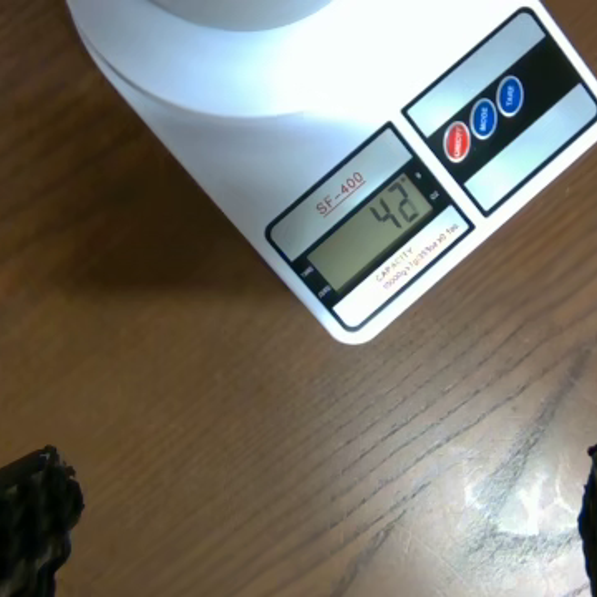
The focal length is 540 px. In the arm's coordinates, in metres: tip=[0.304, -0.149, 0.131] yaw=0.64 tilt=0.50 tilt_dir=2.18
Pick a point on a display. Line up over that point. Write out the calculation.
Display: at (377, 224)
Where the gripper would land: (324, 390)
Gap right in the image ≈ 0.020 m
Gap up in the image ≈ 0.069 m
Image right, in the arm's axes = (cos(yaw), sin(yaw)) = (cos(0.64), sin(0.64)) = (0.802, 0.597)
Image up, in the arm's axes = (-sin(yaw), cos(yaw)) = (-0.597, 0.802)
Move = gap right · image right + gap up · image up = 0.020 · (0.802, 0.597) + 0.069 · (-0.597, 0.802) = (-0.025, 0.067) m
New position = tip + move = (0.304, -0.149) + (-0.025, 0.067) = (0.279, -0.082) m
Distance to move = √((-0.025)² + 0.067²) = 0.072 m
Lined up before moving (within 0.02 m)? 0.072 ≥ 0.02, so no
